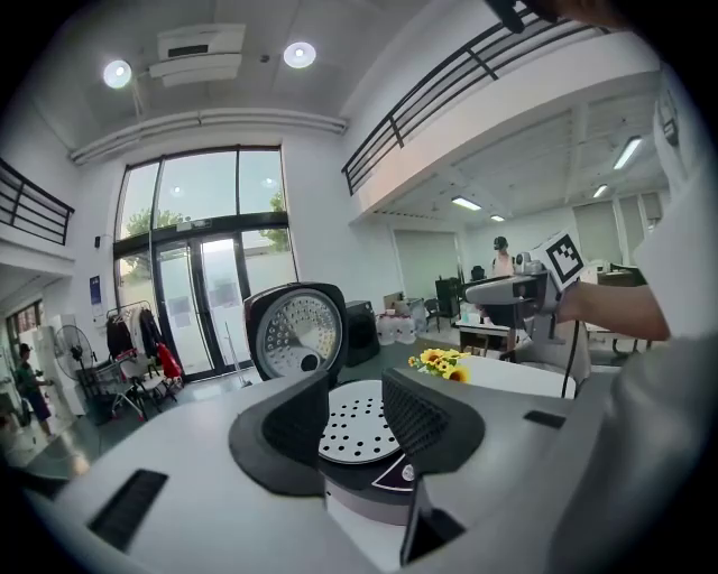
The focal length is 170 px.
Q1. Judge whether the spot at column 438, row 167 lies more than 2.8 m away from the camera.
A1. No.

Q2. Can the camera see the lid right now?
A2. Yes.

